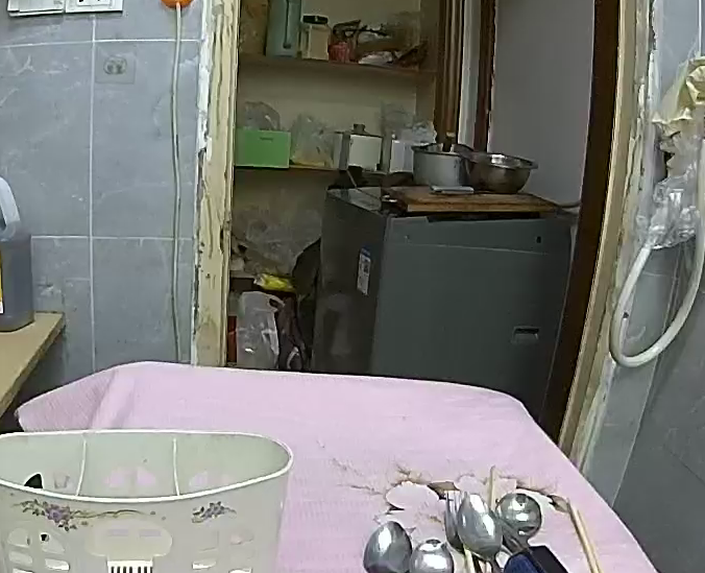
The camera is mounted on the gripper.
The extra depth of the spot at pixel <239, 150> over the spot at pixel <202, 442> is 167 cm.
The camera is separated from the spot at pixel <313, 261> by 197 cm.
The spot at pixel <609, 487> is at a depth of 122 cm.
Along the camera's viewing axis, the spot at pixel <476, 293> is 148 cm out.
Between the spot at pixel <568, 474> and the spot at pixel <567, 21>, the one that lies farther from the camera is the spot at pixel <567, 21>.
